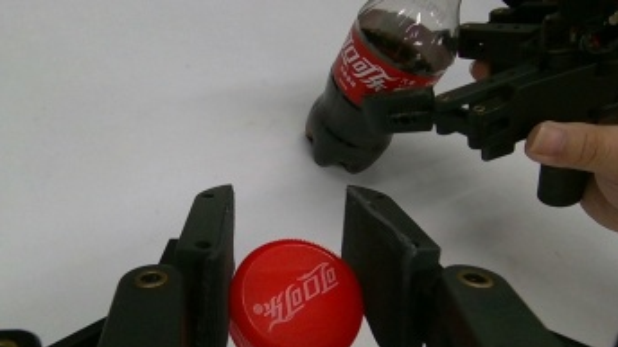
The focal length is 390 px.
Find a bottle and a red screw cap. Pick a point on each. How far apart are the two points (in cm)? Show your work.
Bottle: pixel (370, 85), depth ≈ 22.8 cm
Red screw cap: pixel (295, 304), depth ≈ 8.8 cm
Gap in the image plane ≈ 11.2 cm
Depth gap = 22.8 - 8.8 = 14.0 cm
Total distance = sqrt(gap in the image plane^2 + depth gap^2) = sqrt(11.2^2 + 14.0^2) = 17.9 cm
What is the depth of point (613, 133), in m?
0.183
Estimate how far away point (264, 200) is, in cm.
26.5
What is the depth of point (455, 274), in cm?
7.4
